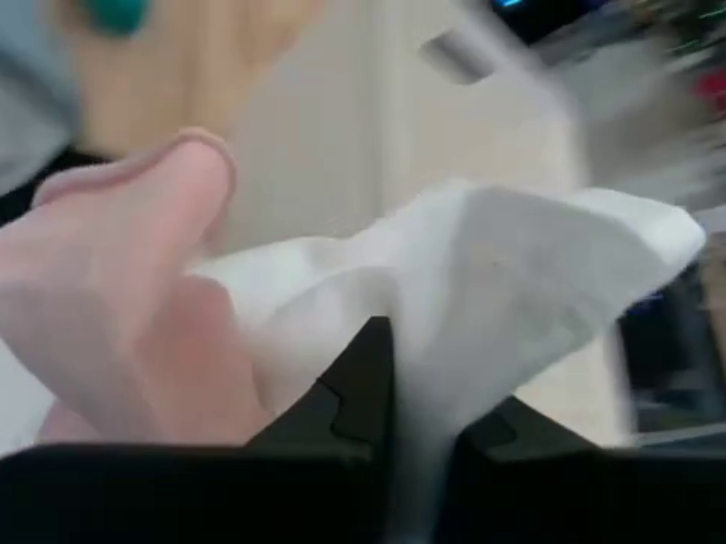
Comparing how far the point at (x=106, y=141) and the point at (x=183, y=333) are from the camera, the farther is the point at (x=106, y=141).
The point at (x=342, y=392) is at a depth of 7.1 cm.
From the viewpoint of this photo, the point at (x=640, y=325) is 261.1 cm away.
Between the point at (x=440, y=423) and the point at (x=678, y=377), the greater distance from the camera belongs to the point at (x=678, y=377).
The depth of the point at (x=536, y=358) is 8.2 cm.
